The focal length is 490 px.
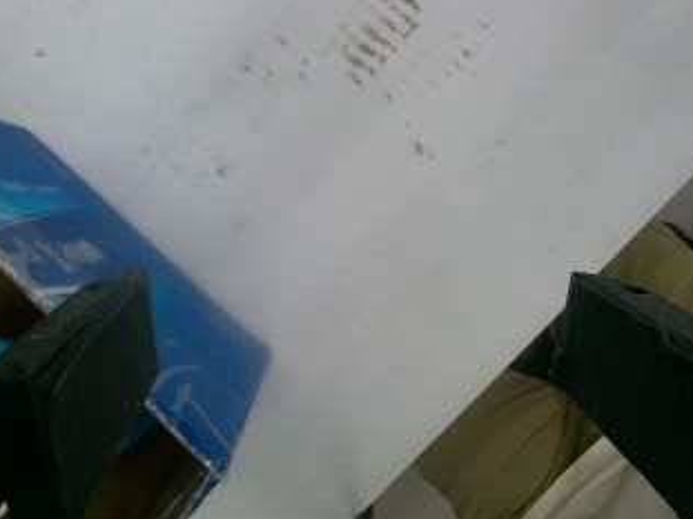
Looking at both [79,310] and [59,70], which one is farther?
[59,70]

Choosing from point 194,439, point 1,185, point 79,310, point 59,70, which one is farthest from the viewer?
point 59,70

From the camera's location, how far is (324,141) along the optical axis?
1.153 feet

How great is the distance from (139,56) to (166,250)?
141 mm

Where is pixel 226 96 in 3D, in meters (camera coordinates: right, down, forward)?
(-0.087, -0.118, 0.343)

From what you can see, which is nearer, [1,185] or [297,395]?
[1,185]

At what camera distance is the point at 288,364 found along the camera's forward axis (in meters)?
0.365

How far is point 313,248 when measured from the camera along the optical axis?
0.358m

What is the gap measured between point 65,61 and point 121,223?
12.7 cm

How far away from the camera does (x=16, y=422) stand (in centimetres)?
5.8

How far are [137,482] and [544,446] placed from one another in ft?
1.343

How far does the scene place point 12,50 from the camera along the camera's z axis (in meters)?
0.328

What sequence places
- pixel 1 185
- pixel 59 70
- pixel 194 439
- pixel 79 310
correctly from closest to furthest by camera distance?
pixel 79 310
pixel 194 439
pixel 1 185
pixel 59 70

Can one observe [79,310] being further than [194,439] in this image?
No

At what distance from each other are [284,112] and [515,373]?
419 millimetres

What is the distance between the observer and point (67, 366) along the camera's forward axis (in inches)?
2.49

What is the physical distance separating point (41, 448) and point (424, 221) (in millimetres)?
323

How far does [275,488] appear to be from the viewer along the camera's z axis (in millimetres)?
373

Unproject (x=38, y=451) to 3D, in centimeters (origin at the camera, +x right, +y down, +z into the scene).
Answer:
(-4.0, 2.5, 5.9)

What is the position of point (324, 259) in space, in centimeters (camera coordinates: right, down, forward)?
(-1.7, 0.0, 36.0)

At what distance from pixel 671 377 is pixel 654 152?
1.182 ft

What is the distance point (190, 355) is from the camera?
25.3 cm

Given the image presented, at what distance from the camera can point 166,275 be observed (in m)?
0.319
